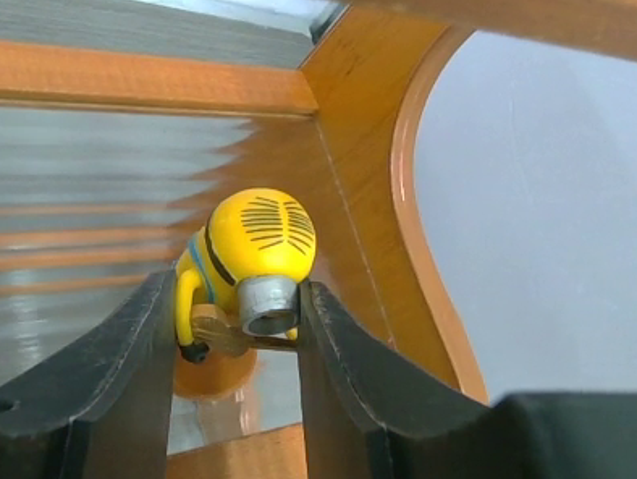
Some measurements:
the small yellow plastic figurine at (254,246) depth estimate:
135 mm
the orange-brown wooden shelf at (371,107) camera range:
215 mm
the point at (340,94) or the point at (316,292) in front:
the point at (316,292)
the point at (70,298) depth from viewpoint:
304 mm
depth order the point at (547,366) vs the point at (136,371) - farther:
the point at (547,366)
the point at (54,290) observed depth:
301 mm
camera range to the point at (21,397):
75 mm
